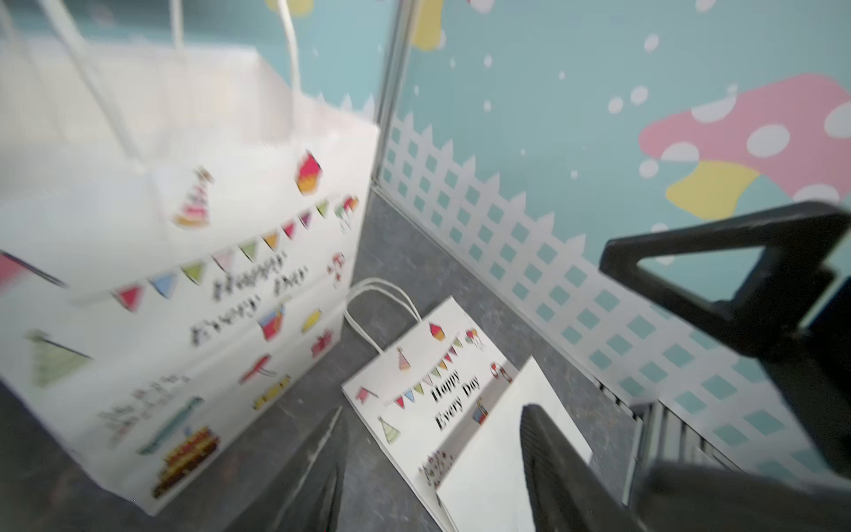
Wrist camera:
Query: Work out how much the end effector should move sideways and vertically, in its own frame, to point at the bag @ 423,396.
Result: left by 0.7cm, then down by 22.1cm
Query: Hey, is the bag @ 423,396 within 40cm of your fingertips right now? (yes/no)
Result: yes
